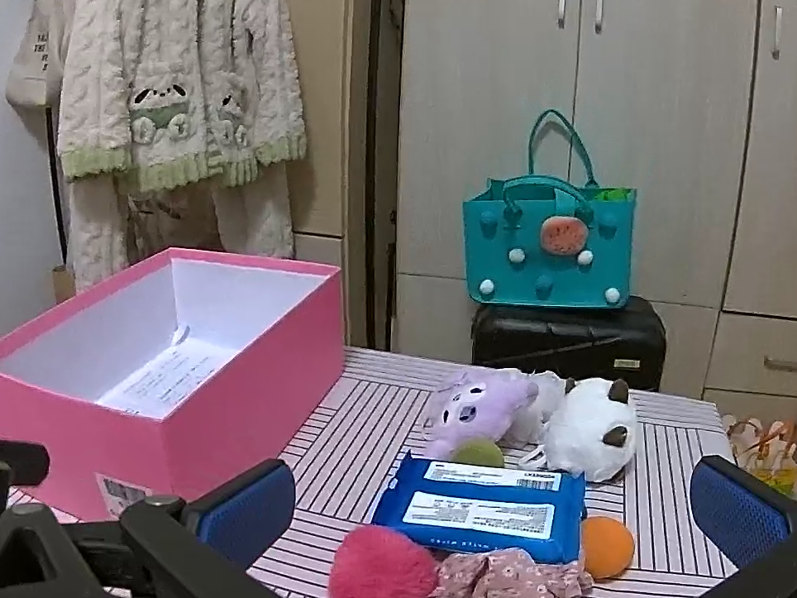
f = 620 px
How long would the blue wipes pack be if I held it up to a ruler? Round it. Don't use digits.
Thirteen centimetres.
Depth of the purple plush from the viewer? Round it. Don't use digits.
Forty-eight centimetres.
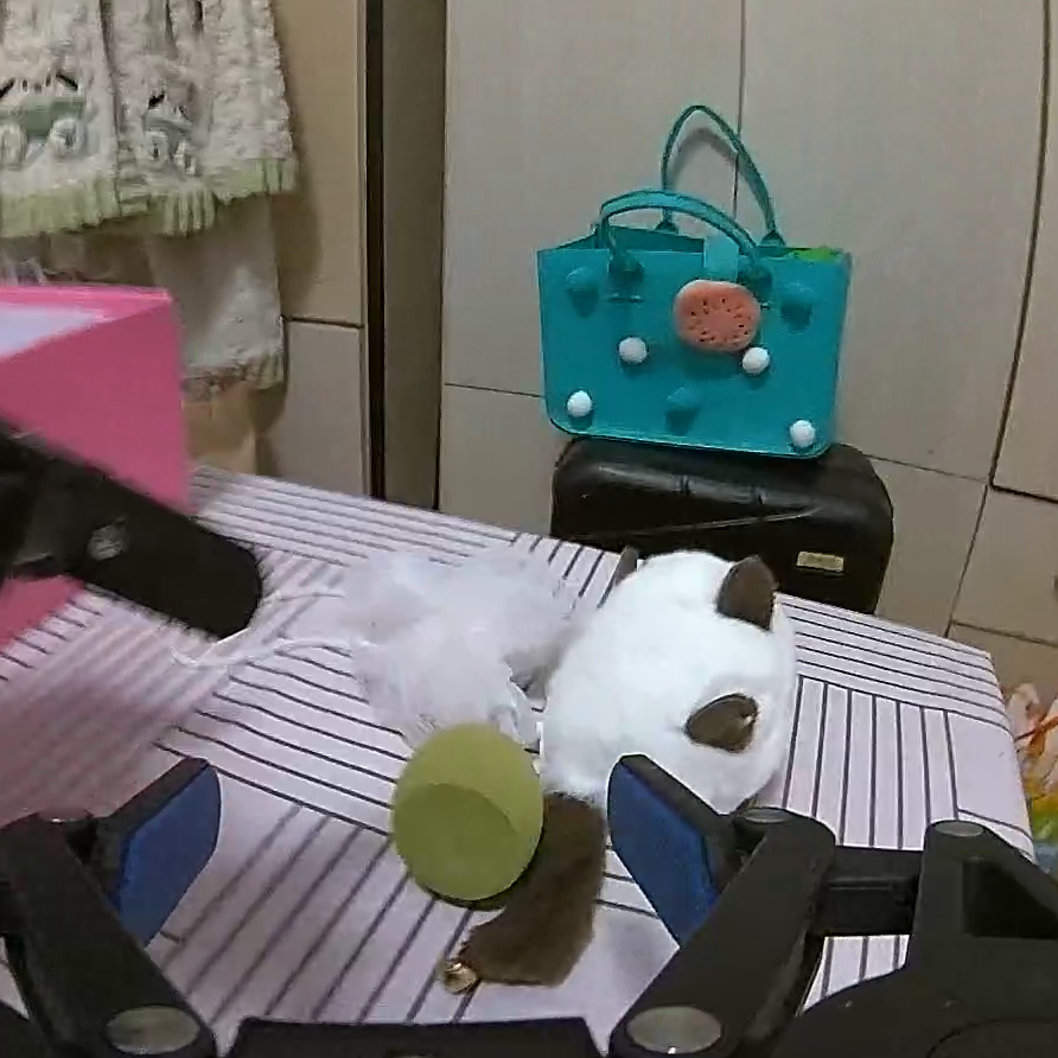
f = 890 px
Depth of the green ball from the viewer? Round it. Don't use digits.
Twenty-two centimetres.
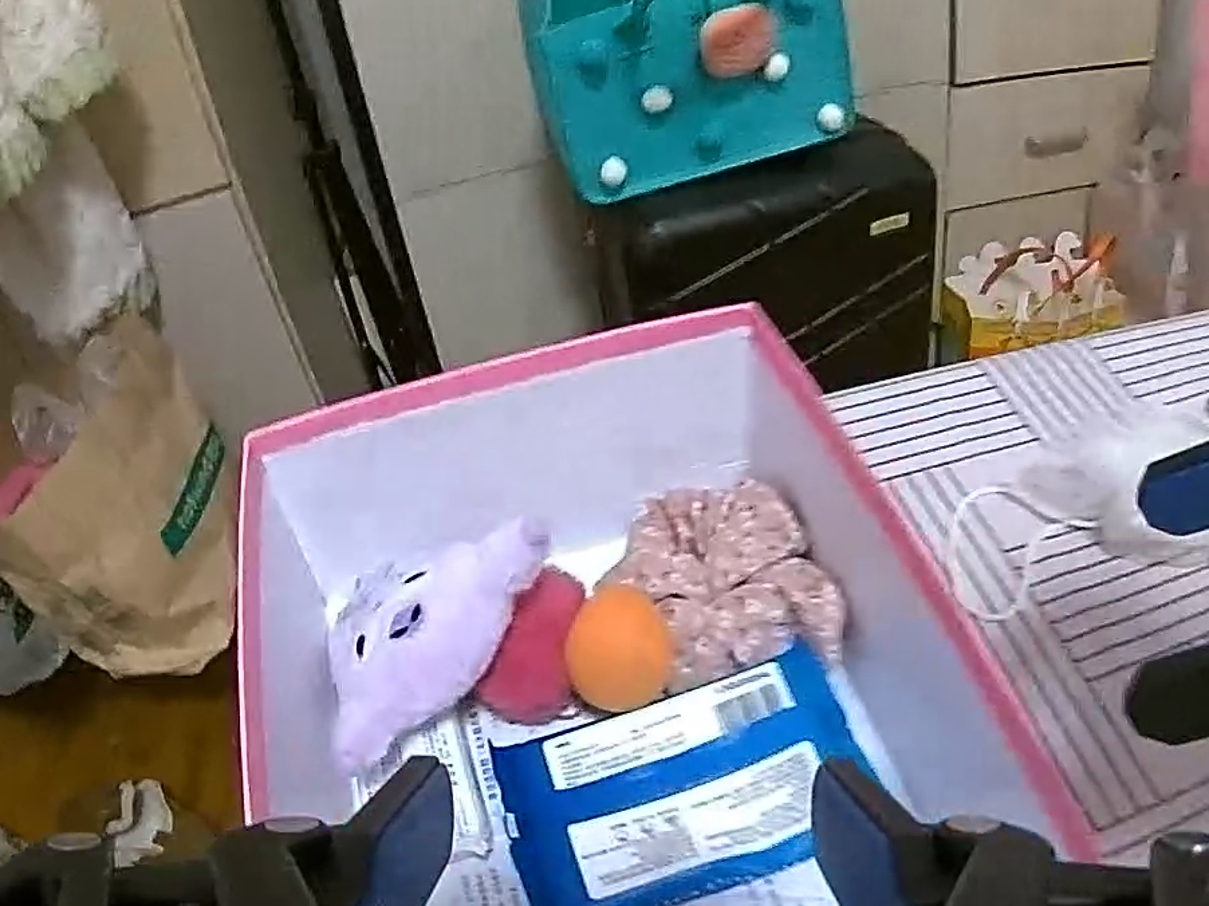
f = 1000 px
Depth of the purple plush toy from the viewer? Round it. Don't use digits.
Thirty-four centimetres.
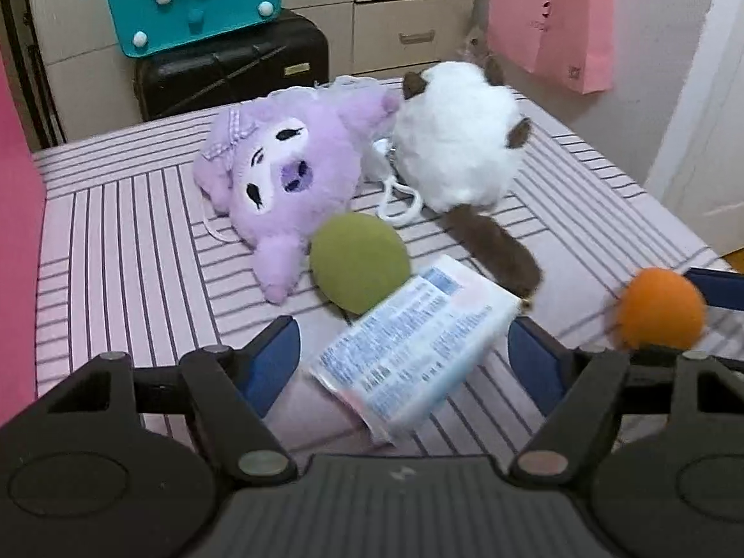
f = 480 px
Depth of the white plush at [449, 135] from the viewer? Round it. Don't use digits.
Twenty-three centimetres.
